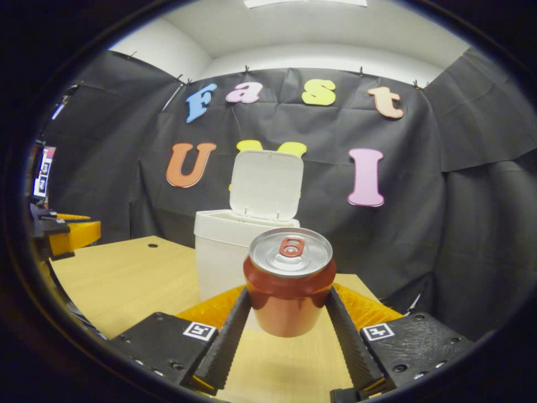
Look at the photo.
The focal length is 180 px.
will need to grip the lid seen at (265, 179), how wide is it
7.7in
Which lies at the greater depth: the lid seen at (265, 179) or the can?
The lid
